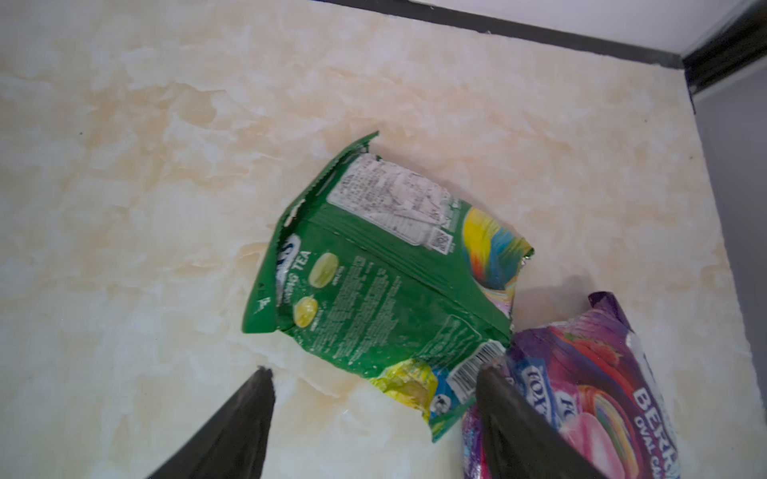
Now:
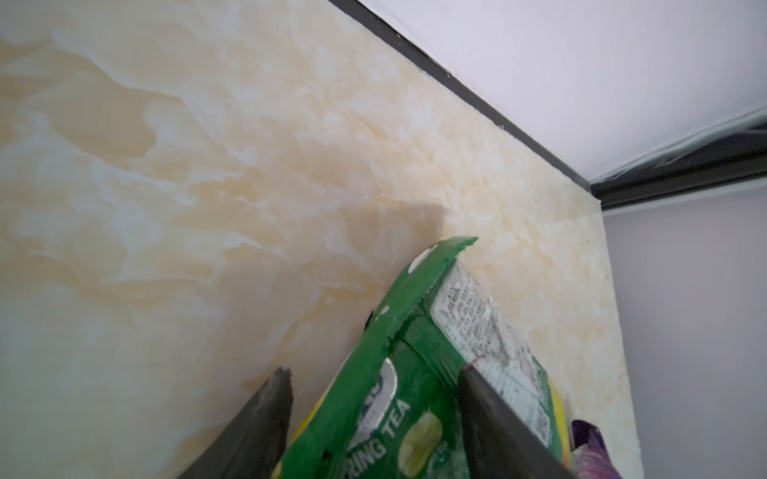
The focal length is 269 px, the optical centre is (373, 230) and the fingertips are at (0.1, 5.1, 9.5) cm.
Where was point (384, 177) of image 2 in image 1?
[354, 104]
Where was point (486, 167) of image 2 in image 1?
[466, 74]
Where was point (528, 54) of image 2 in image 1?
out of view
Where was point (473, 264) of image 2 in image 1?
[446, 158]
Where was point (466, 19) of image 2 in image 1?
out of view
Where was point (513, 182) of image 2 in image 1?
[506, 79]
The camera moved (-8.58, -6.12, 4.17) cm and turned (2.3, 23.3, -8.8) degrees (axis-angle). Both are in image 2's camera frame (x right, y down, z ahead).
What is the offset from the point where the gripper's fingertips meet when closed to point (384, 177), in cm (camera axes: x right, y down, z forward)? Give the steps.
Same point in image 1: (354, 104)
Lens distortion: small
With the camera's turn undone = (354, 104) rotated by (-2.3, -23.3, 8.8) degrees = (258, 94)
Disparity in x = 258 - 384 = -126 px
Pixels from centre = 258 - 373 = -115 px
Depth = (focal length * move right - pixels from centre * move ahead) / disparity = (269 * (-8.58) - (-115) * 4.17) / (-126) = (-2308.02 - (-479.55)) / (-126) = -1828.47 / (-126) = 14.5 cm
Right of the camera: about 0.6 cm
Down from the camera: about -2.7 cm
Offset = (right, down, depth) - fingertips = (0.6, -2.7, 14.5) - (0.1, 5.1, 9.5) = (0.5, -7.8, 5.0) cm
Is that point where the fingertips would close? no
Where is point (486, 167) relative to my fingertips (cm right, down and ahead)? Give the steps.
Same point in image 1: (466, 74)
Lens distortion: small
With the camera's turn undone = (466, 74) rotated by (-2.3, -23.3, 8.8) degrees = (373, 104)
Disparity in x = 373 - 486 = -113 px
Pixels from centre = 373 - 373 = 0 px
Depth = (focal length * move right - pixels from centre * move ahead) / disparity = (269 * (-8.58) - 0 * 4.17) / (-113) = (-2308.02 - 0) / (-113) = -2308.02 / (-113) = 20.4 cm
Right of the camera: about 8.6 cm
Down from the camera: about -4.5 cm
Offset = (right, down, depth) - fingertips = (8.6, -4.5, 20.4) - (0.1, 5.1, 9.5) = (8.5, -9.6, 10.9) cm
Is that point where the fingertips would close? no
